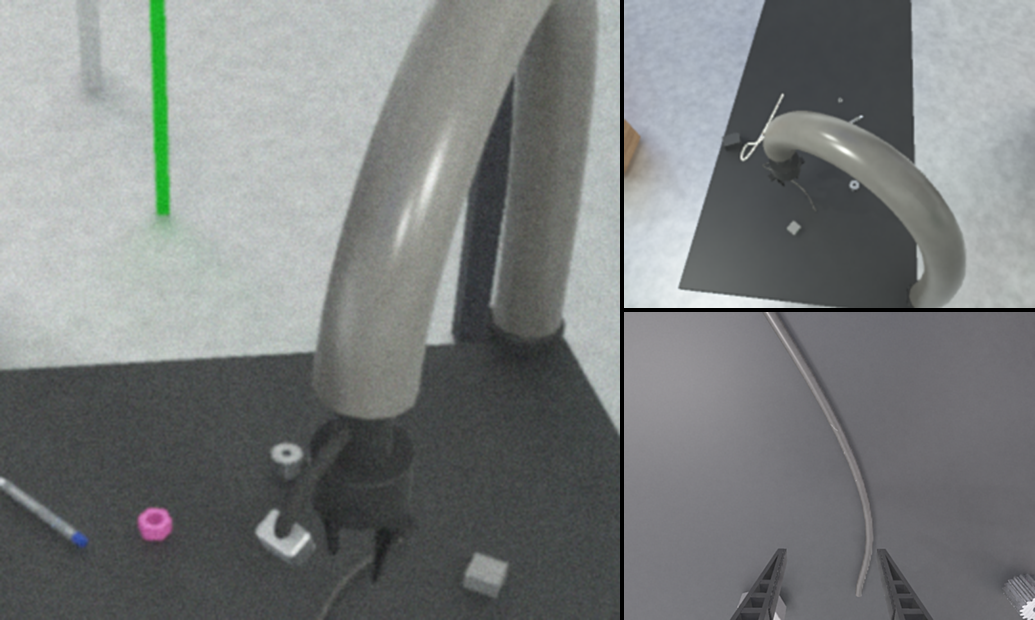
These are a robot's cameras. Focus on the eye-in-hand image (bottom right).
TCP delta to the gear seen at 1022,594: Right 16 cm, down 9 cm, forward 5 cm
